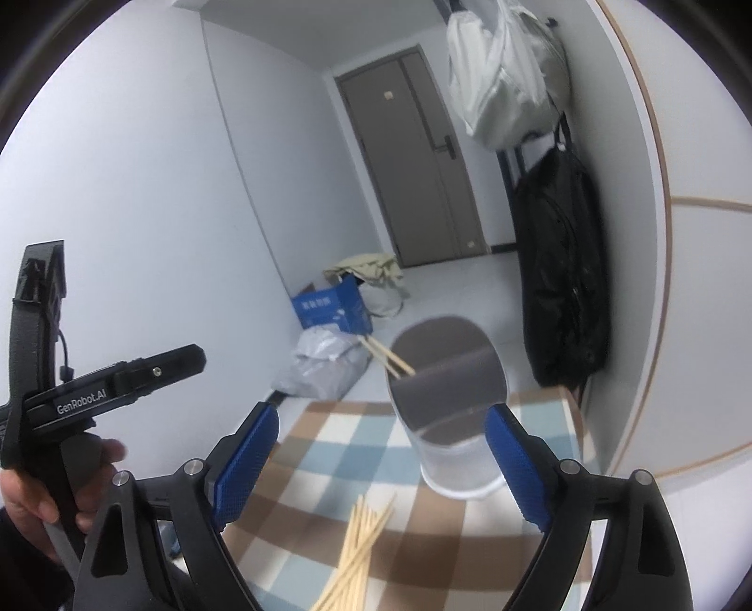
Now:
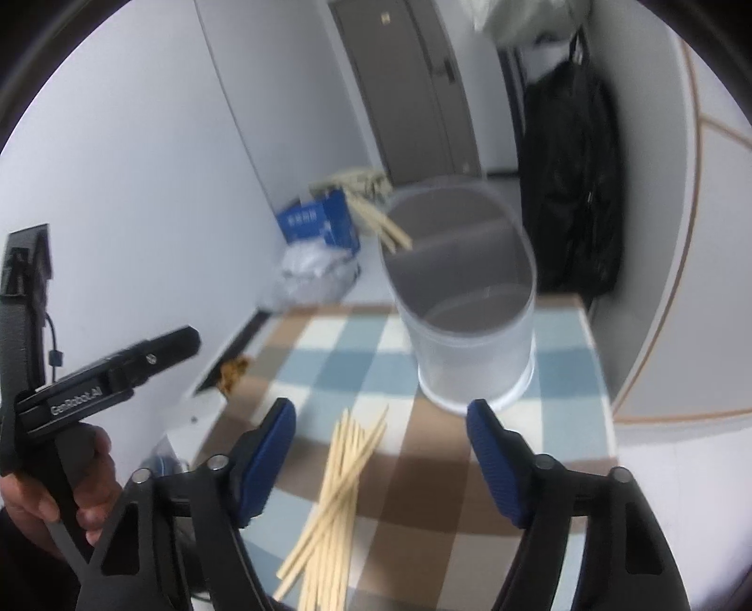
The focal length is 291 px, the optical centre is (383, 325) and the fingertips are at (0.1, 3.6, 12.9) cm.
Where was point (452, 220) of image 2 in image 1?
[445, 347]
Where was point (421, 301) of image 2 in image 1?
[419, 420]
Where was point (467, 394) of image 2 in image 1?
[459, 484]
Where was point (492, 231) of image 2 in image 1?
[478, 357]
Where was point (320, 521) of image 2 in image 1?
[339, 582]
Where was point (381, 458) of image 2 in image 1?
[390, 534]
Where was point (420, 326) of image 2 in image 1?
[418, 439]
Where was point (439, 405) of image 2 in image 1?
[438, 491]
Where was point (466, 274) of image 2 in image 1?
[456, 393]
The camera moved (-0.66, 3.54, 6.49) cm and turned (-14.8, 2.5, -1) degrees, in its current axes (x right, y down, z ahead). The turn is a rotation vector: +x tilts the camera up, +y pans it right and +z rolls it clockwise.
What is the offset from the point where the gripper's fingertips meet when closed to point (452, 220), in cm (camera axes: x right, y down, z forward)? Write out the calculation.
Same point in image 1: (445, 347)
Lens distortion: too large to triangulate
Estimated depth ≈ 22.8 cm
Right of the camera ≈ 5.8 cm
Down from the camera ≈ -8.9 cm
From the fingertips = (right, down, depth) - fingertips = (5.8, -8.9, 22.8) - (0.1, 3.6, 12.9) = (5.7, -12.5, 9.9) cm
Between the fingers? no
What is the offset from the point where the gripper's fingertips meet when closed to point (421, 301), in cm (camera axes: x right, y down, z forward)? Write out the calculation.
Same point in image 1: (419, 420)
Lens distortion: too large to triangulate
Estimated depth ≈ 20.9 cm
Right of the camera = (x - centre x) * depth / focal length = (421 - 383) * 20.9 / 291 = 2.7 cm
Down from the camera = (y - centre y) * depth / focal length = (301 - 325) * 20.9 / 291 = -1.7 cm
From the fingertips = (right, down, depth) - fingertips = (2.7, -1.7, 20.9) - (0.1, 3.6, 12.9) = (2.6, -5.3, 8.0) cm
Between the fingers? no
